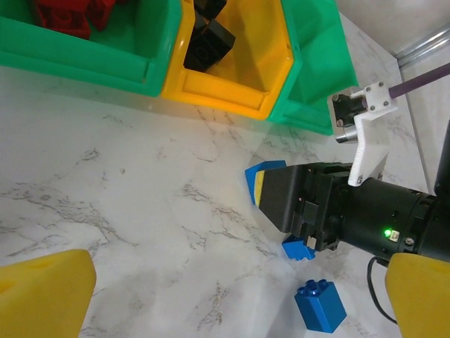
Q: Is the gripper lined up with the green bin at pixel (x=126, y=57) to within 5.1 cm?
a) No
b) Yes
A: a)
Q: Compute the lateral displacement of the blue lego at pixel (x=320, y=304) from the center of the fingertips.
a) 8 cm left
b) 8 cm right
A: b)
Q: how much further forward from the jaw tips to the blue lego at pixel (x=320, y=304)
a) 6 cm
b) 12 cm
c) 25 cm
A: b)
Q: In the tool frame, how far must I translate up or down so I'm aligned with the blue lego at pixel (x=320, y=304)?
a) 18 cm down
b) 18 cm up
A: a)
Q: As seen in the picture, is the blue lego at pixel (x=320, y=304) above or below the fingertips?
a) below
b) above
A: a)
